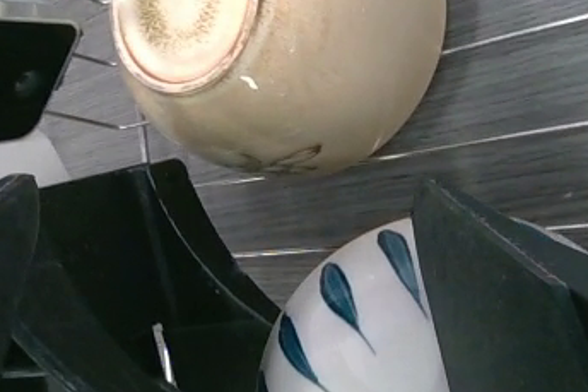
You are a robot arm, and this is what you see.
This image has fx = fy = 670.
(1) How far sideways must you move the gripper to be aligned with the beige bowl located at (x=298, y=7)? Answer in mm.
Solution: Right by 20 mm.
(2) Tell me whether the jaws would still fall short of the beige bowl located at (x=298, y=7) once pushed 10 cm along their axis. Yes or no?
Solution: No.
